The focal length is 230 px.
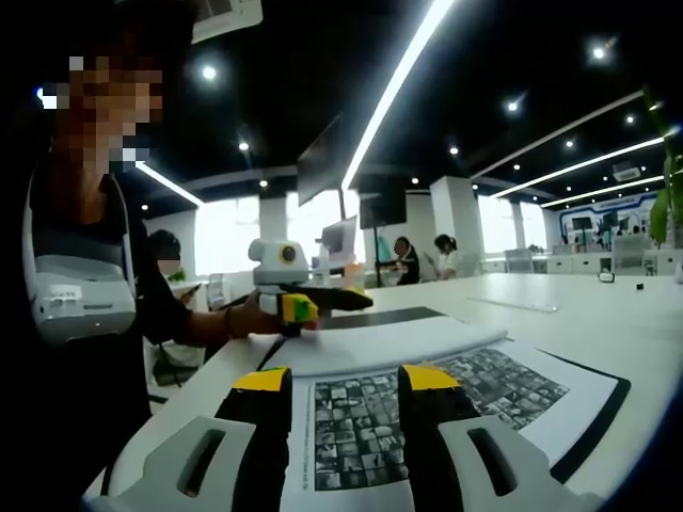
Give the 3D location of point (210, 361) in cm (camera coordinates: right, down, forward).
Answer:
(-18.7, 13.7, 25.4)

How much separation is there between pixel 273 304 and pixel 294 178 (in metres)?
4.363

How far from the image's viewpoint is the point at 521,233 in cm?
470.7

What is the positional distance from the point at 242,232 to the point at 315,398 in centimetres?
475.2

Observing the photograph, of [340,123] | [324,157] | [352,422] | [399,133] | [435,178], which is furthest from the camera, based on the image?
[435,178]

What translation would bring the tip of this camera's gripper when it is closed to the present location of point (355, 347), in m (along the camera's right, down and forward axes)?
(0.004, 0.061, 0.170)

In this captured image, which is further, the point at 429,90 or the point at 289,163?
the point at 289,163

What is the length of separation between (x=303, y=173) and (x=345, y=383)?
137.9 cm

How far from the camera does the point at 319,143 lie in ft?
3.899

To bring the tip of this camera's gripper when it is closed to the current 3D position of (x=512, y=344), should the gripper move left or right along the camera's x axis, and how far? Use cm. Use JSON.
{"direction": "right", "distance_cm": 19.6}

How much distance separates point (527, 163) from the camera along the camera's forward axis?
3340 mm

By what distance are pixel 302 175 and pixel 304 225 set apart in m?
3.168

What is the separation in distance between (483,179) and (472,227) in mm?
1378

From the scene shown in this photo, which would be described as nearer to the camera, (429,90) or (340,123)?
(340,123)

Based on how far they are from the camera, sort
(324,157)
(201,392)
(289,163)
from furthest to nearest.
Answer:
(289,163), (324,157), (201,392)

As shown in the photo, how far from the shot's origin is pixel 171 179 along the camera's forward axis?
10.444 feet

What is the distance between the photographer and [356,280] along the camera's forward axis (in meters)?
0.785

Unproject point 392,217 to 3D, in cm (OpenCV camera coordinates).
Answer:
(46.8, -45.7, 218.5)

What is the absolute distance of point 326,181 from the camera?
3.789 ft

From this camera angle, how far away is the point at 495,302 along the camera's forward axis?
1.492 feet

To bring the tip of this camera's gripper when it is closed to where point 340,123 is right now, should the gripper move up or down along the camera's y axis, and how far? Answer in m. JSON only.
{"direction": "up", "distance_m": 0.779}

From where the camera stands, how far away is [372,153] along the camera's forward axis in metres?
3.651

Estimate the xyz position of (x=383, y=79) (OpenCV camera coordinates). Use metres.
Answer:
(0.439, -2.084, 1.915)

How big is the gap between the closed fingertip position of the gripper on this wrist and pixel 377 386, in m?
0.077

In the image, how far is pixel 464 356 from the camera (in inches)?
8.26

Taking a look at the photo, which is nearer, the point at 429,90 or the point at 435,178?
the point at 429,90

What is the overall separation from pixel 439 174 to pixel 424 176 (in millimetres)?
354
